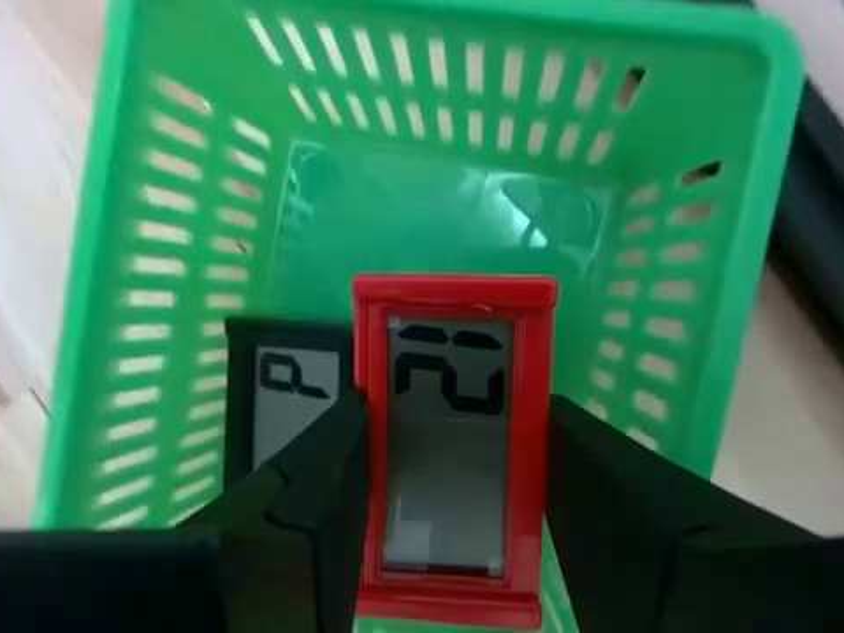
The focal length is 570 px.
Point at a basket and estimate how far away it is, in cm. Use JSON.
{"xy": [340, 138], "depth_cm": 14.8}
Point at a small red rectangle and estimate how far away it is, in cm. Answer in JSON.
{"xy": [489, 308], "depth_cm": 9.6}
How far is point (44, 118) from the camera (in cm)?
16.9
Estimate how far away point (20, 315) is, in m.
0.173
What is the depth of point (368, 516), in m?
0.098
